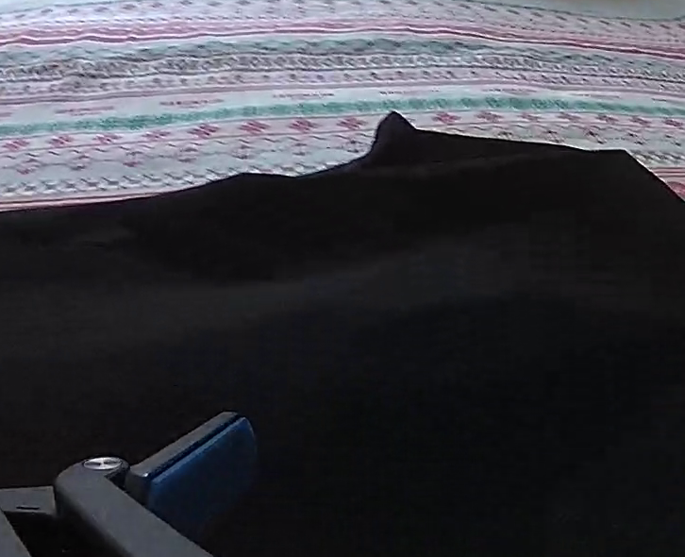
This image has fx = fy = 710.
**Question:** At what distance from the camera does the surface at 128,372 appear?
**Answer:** 18.0 cm

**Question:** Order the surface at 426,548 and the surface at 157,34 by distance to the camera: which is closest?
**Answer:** The surface at 426,548

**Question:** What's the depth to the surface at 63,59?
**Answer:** 47.4 cm

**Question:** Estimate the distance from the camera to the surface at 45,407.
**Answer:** 16.6 cm

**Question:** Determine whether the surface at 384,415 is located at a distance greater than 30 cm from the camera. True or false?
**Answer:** False

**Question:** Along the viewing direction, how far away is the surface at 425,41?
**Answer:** 54.0 cm

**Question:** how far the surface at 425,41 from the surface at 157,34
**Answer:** 21.7 cm

